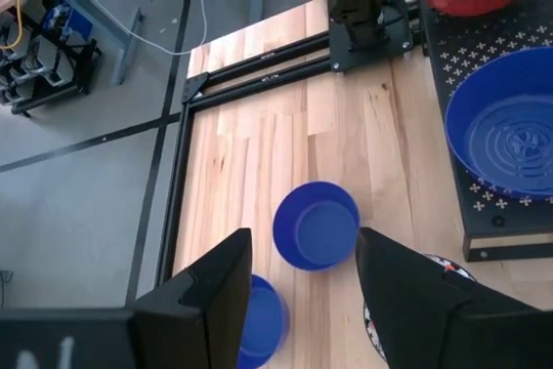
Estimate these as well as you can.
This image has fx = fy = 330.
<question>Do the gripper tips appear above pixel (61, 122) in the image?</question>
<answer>No</answer>
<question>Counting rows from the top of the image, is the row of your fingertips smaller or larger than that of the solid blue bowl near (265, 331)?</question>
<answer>Smaller</answer>
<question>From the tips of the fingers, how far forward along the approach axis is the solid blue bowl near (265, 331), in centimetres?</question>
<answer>26.1 centimetres</answer>
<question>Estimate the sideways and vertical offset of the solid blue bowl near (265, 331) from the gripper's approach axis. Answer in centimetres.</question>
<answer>Left by 2.6 centimetres; down by 28.3 centimetres</answer>
